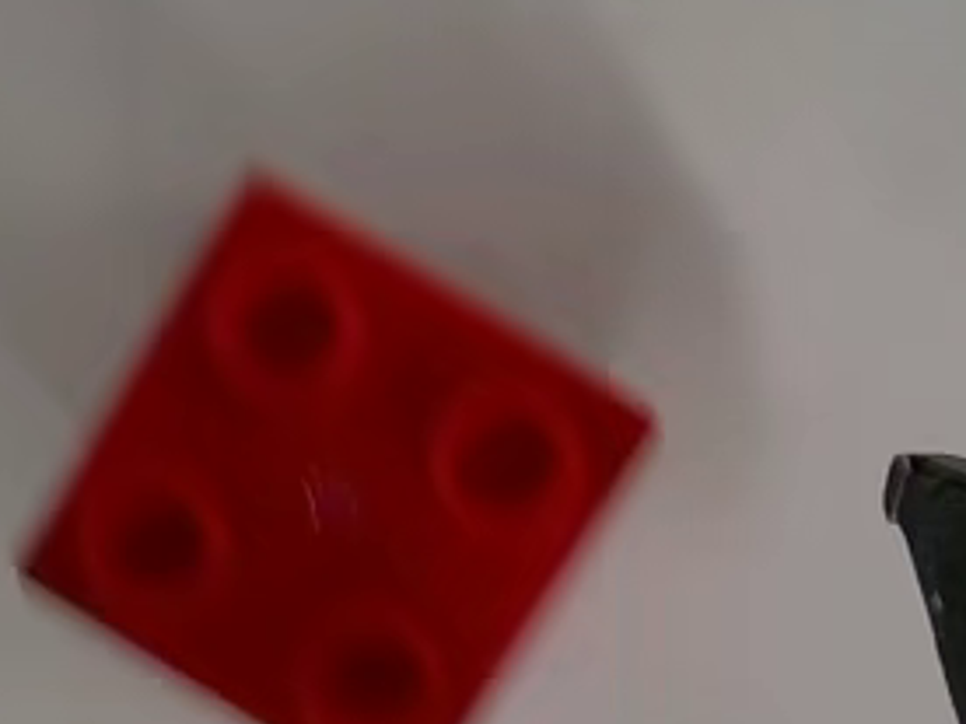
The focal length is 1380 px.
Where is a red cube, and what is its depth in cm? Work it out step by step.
Location: (341, 477)
Endpoints: (210, 687), (457, 293)
Size in the image = sqrt((457 - 210)^2 + (687 - 293)^2) = 465 px
True size ≈ 3.5 cm
Distance = focal length * true size / size in the image = 1380 * 3.5 / 465 = 10.4 cm
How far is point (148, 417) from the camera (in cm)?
10.5
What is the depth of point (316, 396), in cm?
10.4
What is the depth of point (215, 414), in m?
0.105
